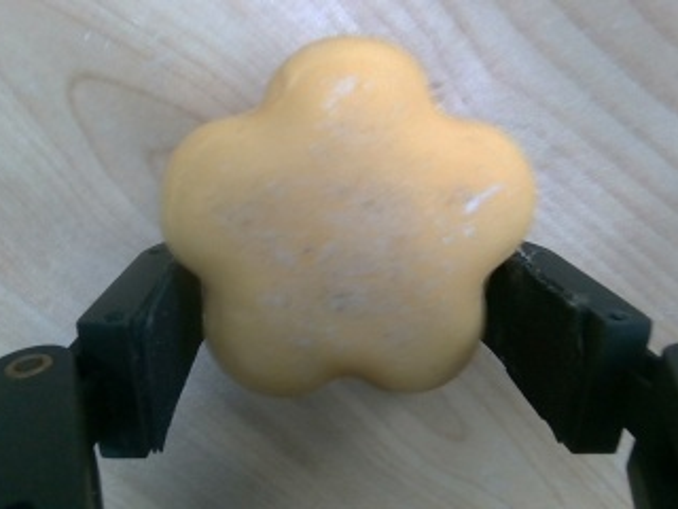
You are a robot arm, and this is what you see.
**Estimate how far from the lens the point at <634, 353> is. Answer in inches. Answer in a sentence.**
The camera sees the point at <634, 353> at a depth of 2.7 in.

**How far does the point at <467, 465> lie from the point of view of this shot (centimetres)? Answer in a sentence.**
Relative to the camera, the point at <467, 465> sits at a depth of 12.3 cm.

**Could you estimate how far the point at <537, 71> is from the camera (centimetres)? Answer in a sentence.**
The z-distance from the camera to the point at <537, 71> is 10.3 cm.

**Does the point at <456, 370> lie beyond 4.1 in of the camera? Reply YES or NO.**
NO

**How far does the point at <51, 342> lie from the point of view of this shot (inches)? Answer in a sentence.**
The camera is separated from the point at <51, 342> by 4.2 in.

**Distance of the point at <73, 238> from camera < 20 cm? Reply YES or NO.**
YES

